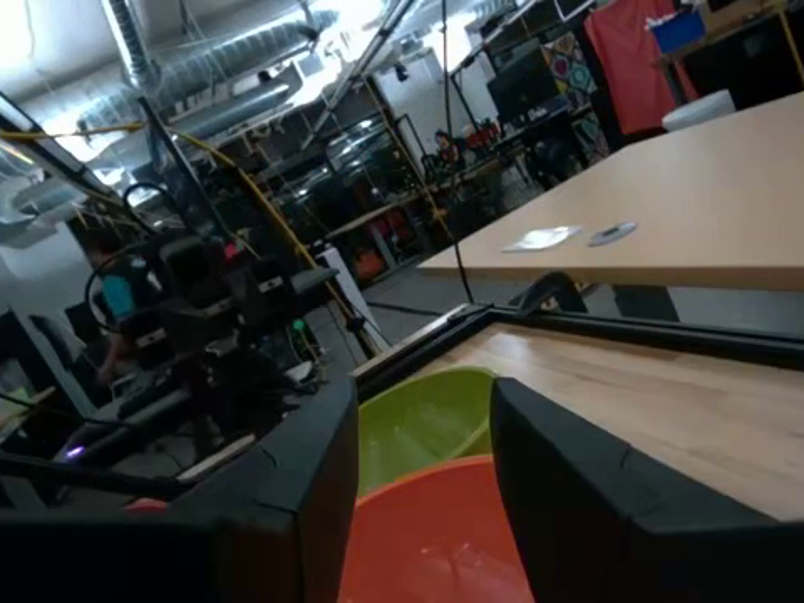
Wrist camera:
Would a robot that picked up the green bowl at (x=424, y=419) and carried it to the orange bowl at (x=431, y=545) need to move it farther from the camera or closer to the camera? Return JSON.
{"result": "closer"}

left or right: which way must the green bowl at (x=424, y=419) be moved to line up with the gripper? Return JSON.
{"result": "left"}

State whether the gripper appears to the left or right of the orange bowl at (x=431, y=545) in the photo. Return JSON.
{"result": "left"}

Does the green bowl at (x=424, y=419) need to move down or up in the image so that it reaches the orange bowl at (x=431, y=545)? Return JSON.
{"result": "down"}

